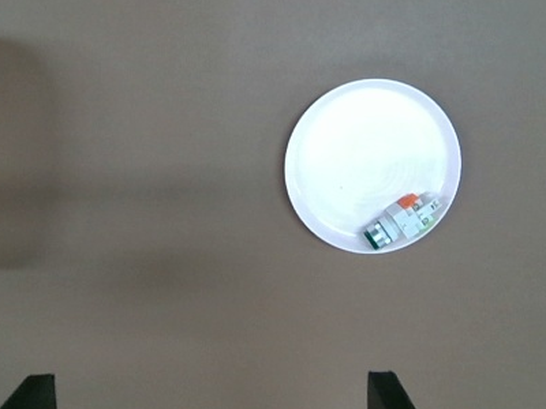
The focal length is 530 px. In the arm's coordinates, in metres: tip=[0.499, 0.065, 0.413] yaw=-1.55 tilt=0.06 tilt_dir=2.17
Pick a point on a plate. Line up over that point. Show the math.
Plate: at (373, 143)
Going straight down, the gripper lands at: (254, 186)
Error right in the picture ≈ 0.130 m
Error up in the picture ≈ 0.045 m
Picture right, in the arm's axes = (cos(yaw), sin(yaw)) = (cos(-1.55), sin(-1.55)) = (0.021, -1.000)
Picture up, in the arm's axes = (-sin(yaw), cos(yaw)) = (1.000, 0.021)
Move = error right × picture right + error up × picture up = 0.130 × (0.021, -1.000) + 0.045 × (1.000, 0.021) = (0.048, -0.129) m
Target = tip + move = (0.499, 0.065) + (0.048, -0.129) = (0.547, -0.064) m
Length of the move = √(0.048² + (-0.129)²) = 0.138 m
Lined up before moving (within 0.02 m)? 0.138 ≥ 0.02, so no
